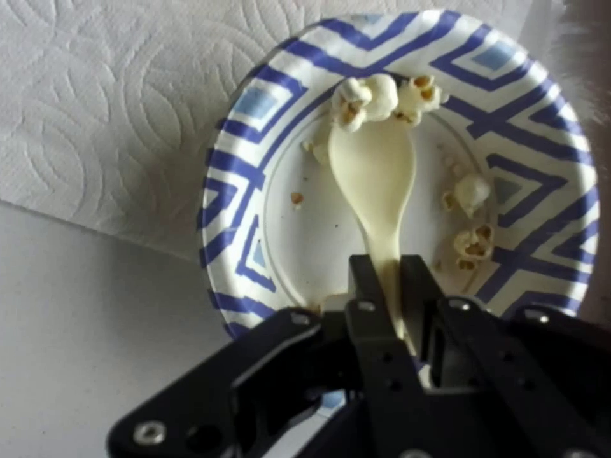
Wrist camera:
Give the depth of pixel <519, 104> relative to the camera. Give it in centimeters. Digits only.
18.0

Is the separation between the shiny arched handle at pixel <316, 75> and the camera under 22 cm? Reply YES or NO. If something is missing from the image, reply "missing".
missing

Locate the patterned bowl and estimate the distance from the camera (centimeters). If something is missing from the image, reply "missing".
<548, 158>, 18.4 cm

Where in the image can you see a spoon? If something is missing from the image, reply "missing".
<373, 172>

